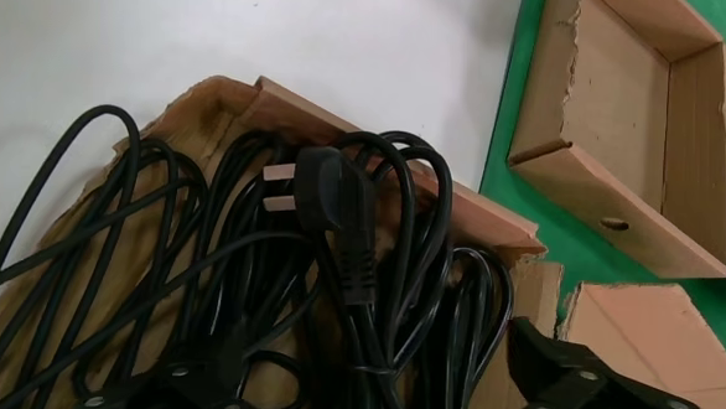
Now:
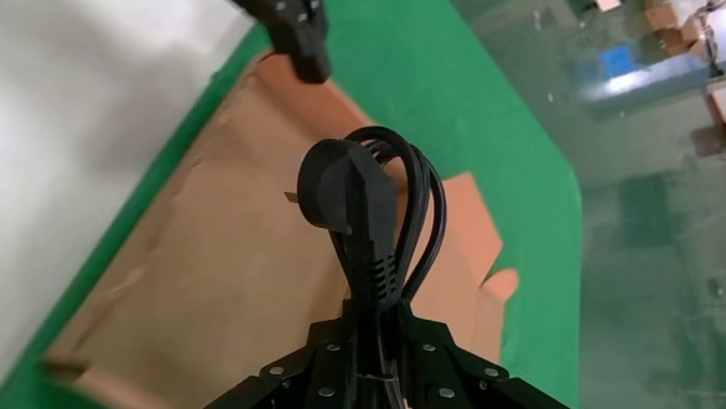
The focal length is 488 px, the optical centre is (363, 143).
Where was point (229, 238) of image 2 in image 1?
[579, 91]
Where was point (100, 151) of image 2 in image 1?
[482, 29]
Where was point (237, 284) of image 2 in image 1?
[593, 125]
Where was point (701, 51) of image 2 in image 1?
out of view
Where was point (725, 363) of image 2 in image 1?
out of view
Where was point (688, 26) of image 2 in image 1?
out of view
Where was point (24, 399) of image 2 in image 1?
[504, 183]
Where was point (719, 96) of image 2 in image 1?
out of view
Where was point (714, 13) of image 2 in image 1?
out of view
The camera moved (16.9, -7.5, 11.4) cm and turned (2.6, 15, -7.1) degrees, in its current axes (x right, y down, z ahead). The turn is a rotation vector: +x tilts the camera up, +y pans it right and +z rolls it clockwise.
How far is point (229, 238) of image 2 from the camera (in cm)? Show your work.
Same point in image 1: (579, 91)
Lens distortion: small
Corrected for the turn = (579, 91) rotated by (-2.6, -15, 7.1) degrees = (442, 134)
Parallax in x = 442 - 229 = 213 px
Pixels from centre = 442 - 363 = 79 px
Depth = (focal length · move right - pixels from centre · move ahead) / parallax = (488 · 16.9 - 79 · 11.4) / 213 = (8247.2 - 900.6) / 213 = 7346.6 / 213 = 34.5 cm
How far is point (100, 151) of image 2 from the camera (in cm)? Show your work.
Same point in image 1: (482, 29)
Lens distortion: small
Corrected for the turn = (482, 29) rotated by (-2.6, -15, 7.1) degrees = (363, 63)
Parallax in x = 363 - 100 = 263 px
Pixels from centre = 363 - 363 = 0 px
Depth = (focal length · move right - pixels from centre · move ahead) / parallax = (488 · 16.9 - 0 · 11.4) / 263 = (8247.2 - 0) / 263 = 8247.2 / 263 = 31.4 cm
